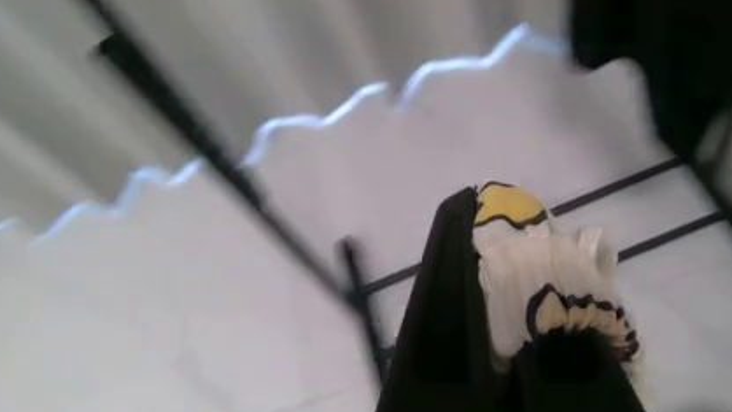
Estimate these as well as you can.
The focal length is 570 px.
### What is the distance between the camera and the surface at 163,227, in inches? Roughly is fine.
The camera is 55 in from the surface at 163,227.

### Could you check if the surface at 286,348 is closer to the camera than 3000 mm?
yes

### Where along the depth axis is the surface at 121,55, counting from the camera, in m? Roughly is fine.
Roughly 0.54 m from the viewpoint.

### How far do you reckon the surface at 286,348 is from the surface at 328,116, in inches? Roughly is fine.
approx 23 in

